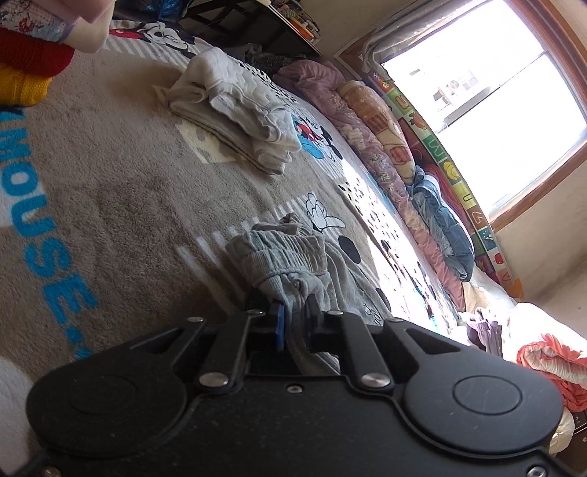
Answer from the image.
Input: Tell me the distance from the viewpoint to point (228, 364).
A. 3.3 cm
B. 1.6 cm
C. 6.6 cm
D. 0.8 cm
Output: C
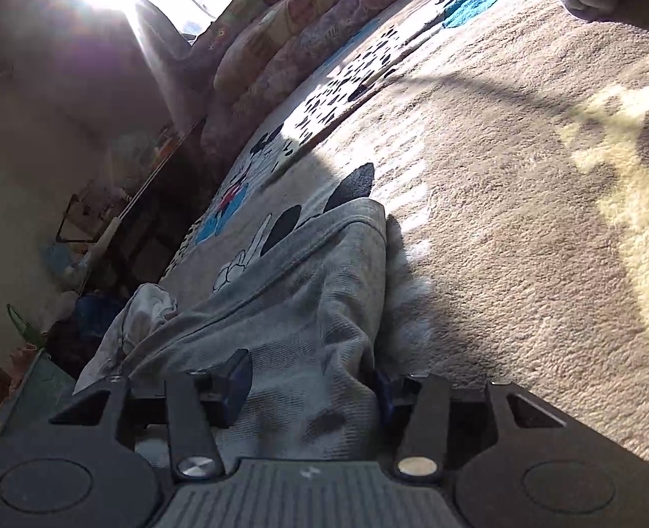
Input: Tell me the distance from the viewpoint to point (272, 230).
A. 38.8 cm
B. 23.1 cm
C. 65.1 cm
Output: A
